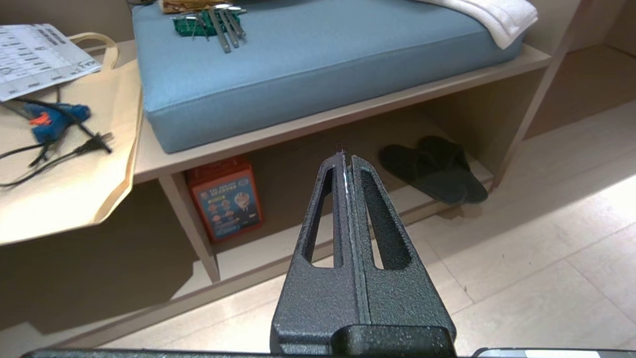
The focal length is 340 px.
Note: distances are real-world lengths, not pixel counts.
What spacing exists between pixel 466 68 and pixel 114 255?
2.894 feet

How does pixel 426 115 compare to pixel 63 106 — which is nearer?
pixel 63 106

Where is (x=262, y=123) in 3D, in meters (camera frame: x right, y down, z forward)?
(-0.090, -0.091, 0.552)

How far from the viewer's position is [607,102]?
4.257 feet

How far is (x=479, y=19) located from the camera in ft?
2.06

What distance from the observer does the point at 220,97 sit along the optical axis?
1.637ft

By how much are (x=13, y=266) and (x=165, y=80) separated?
2.176 ft

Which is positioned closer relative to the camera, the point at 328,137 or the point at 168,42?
the point at 168,42

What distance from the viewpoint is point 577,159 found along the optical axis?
3.586 ft

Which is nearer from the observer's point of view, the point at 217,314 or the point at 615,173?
the point at 217,314

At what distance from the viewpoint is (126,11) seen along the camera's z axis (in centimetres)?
79.2

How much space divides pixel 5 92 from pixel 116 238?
390 mm

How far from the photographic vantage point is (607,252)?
859mm

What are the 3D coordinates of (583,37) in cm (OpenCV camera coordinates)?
(121.9, -64.7, 154.8)

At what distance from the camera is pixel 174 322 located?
75.9 cm

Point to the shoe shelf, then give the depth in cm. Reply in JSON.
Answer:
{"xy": [77, 271], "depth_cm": 76.8}

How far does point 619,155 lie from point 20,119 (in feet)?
5.20

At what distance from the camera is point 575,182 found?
102.7 centimetres

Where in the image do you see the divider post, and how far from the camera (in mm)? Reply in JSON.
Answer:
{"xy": [192, 224], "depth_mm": 605}
